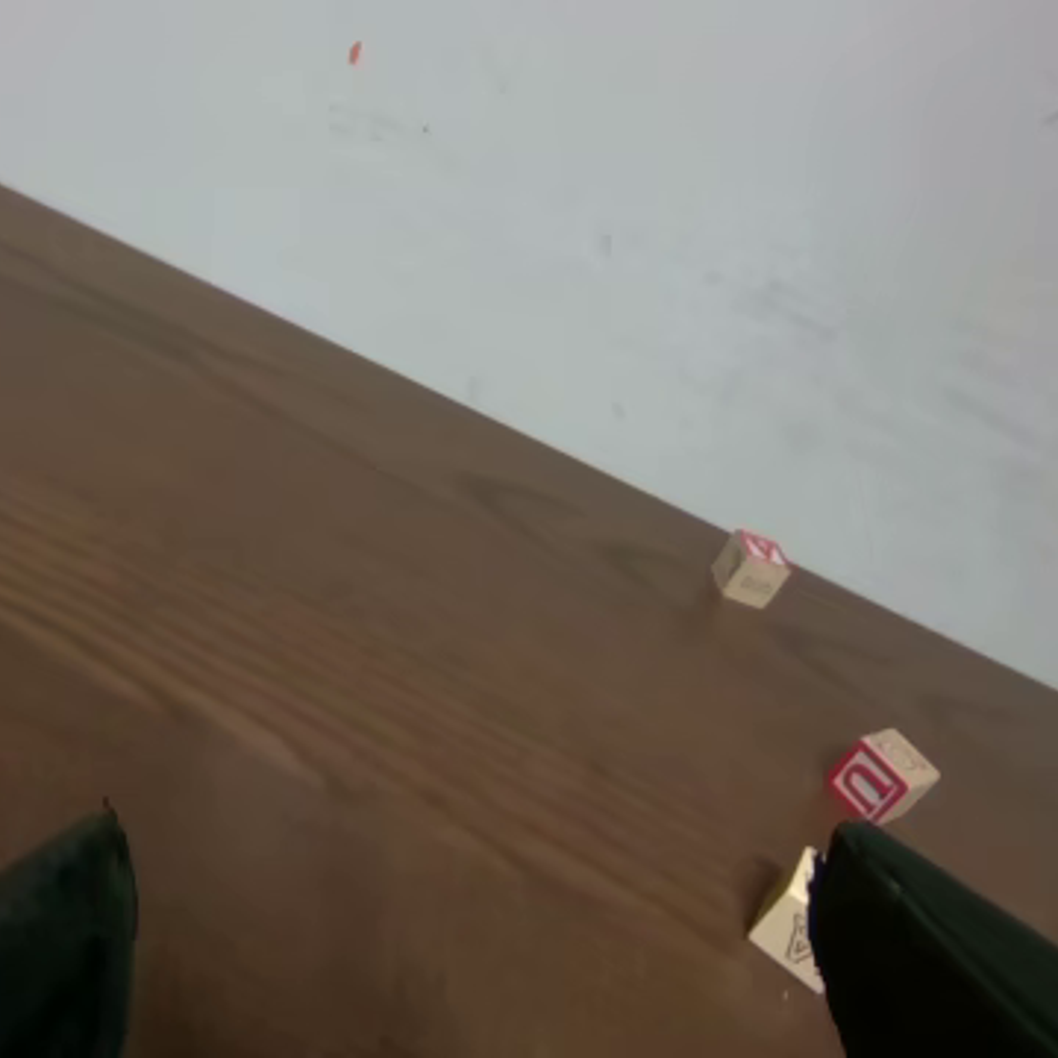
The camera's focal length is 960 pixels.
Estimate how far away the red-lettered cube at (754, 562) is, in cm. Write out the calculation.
True size ≈ 4.1 cm
Edges: (731, 602), (768, 539)
Size in the image = √((768 − 731)² + (602 − 539)²) = 73 px
Depth = focal length × true size ÷ size in the image = 960 × 4.1 ÷ 73 = 53.9 cm
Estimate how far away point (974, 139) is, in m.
0.495
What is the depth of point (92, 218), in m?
0.590
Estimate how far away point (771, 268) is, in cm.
53.7
